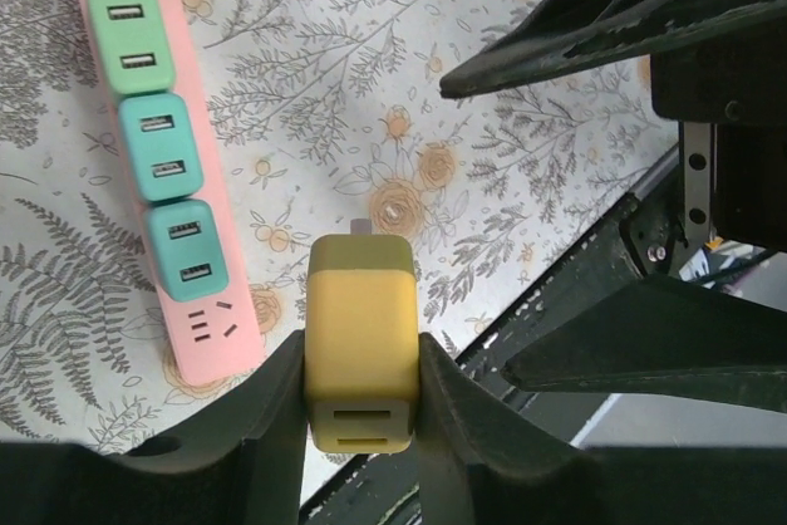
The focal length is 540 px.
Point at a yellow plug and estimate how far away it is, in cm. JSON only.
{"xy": [363, 381], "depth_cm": 11.6}
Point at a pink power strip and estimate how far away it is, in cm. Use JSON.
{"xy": [215, 357], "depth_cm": 27.5}
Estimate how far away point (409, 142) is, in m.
0.34
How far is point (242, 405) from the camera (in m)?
0.09
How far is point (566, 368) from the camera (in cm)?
16.2
